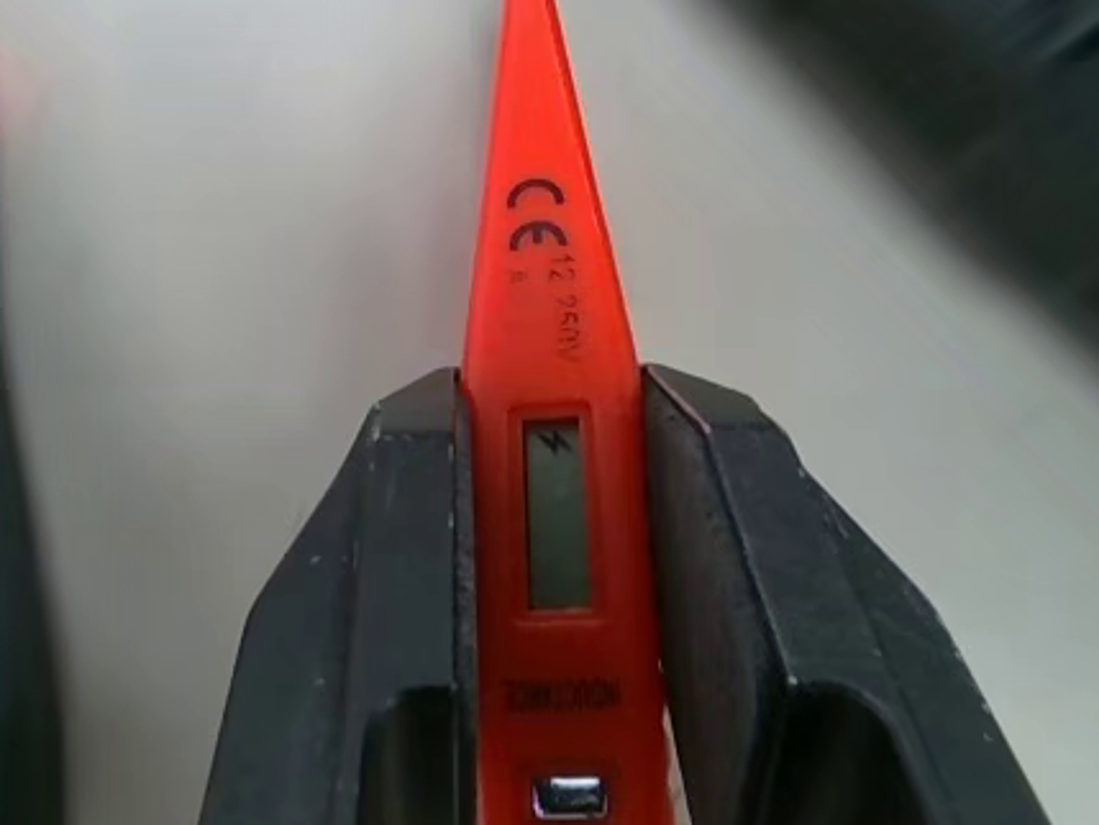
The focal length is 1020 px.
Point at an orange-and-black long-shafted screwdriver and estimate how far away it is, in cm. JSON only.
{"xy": [575, 746], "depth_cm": 8.1}
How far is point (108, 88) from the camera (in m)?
0.121
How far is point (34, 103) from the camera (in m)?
0.119
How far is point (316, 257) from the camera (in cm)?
11.3
